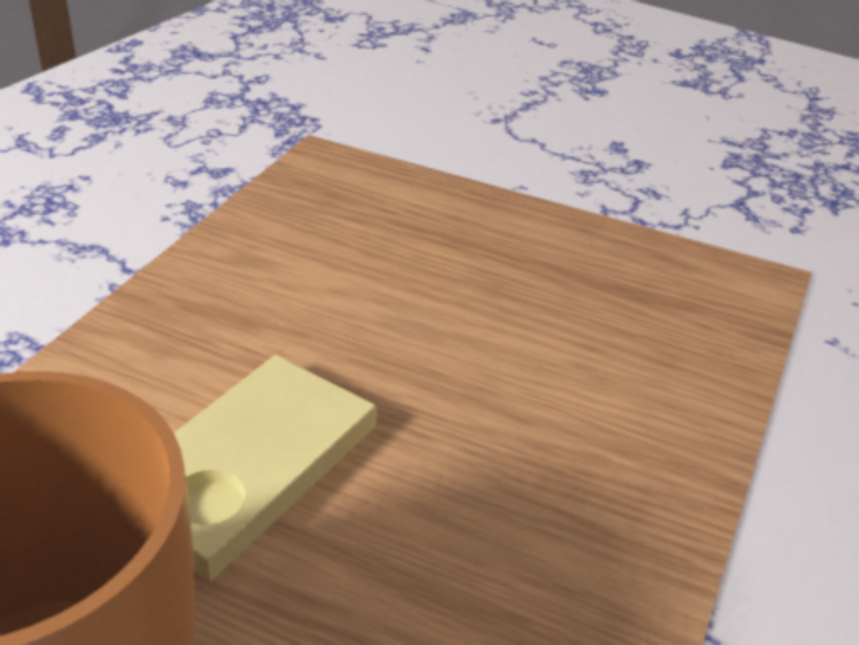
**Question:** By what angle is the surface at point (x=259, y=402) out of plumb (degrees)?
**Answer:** ~90°.

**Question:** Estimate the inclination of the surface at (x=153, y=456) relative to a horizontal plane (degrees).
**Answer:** ~90°.

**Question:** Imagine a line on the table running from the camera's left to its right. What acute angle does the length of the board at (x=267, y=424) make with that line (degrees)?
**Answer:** ~56°.

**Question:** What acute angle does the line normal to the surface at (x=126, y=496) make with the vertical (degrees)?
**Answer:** ~86°.

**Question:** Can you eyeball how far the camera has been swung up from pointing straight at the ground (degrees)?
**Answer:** ~52°.

